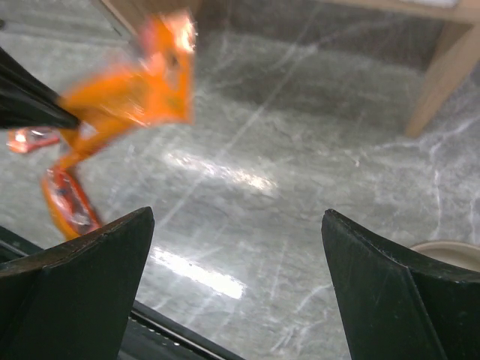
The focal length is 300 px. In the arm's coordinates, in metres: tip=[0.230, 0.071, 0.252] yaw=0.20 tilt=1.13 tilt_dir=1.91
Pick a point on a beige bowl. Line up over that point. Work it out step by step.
Beige bowl: at (454, 253)
Where the gripper would land: (297, 235)
Offset right in the picture ~ 0.161 m
Offset up in the picture ~ -0.020 m
Picture right, in the arm's axes = (cos(yaw), sin(yaw)) = (cos(0.20), sin(0.20)) = (0.980, 0.199)
Picture up, in the arm's axes = (-sin(yaw), cos(yaw)) = (-0.199, 0.980)
Move = offset right * picture right + offset up * picture up = 0.161 * (0.980, 0.199) + (-0.020) * (-0.199, 0.980) = (0.162, 0.012) m
Goal = tip + move = (0.230, 0.071) + (0.162, 0.012) = (0.392, 0.083) m
Length of the move = sqrt(0.162**2 + 0.012**2) = 0.162 m
Lined up to begin with (within 0.02 m)? 0.162 >= 0.02, so no
